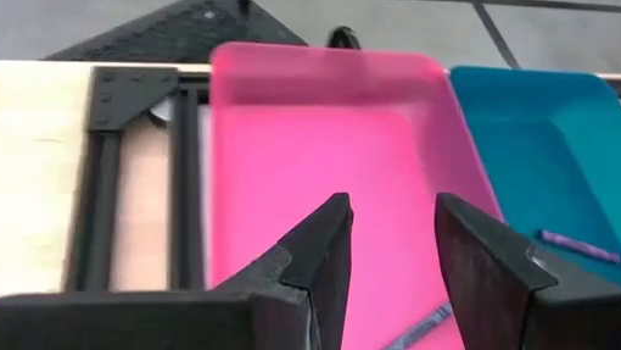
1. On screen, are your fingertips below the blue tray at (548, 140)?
Yes
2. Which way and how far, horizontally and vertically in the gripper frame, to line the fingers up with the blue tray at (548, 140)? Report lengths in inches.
Right: 7.7 inches, down: 3.3 inches
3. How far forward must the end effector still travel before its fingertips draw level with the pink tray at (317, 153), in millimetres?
212 millimetres
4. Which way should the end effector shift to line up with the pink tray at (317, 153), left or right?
Left
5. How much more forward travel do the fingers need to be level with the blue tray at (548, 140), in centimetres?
30.3 centimetres
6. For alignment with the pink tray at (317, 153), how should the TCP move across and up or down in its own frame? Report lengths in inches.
Left: 1.7 inches, down: 2.5 inches
